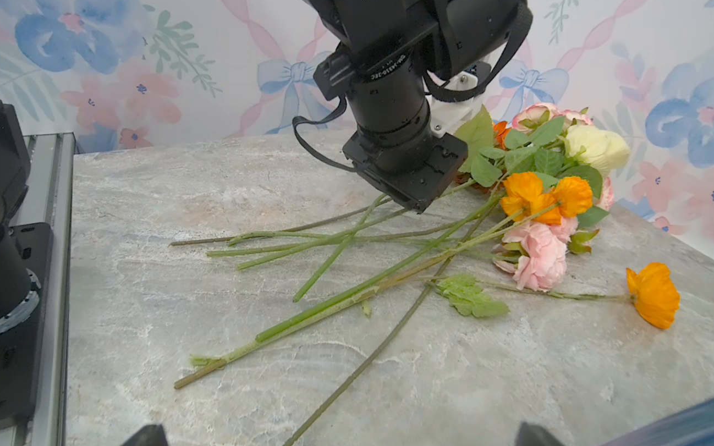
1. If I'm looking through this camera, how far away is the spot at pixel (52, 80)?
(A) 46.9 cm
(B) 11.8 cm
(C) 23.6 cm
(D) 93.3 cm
(A)
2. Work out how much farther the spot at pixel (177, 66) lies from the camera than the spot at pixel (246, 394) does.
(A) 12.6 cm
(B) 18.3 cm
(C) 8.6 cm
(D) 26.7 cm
(D)
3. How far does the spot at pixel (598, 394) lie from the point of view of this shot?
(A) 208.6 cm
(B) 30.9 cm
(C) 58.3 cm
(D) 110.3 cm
(B)
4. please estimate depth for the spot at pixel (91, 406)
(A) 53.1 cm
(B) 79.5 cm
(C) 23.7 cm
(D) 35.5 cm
(C)
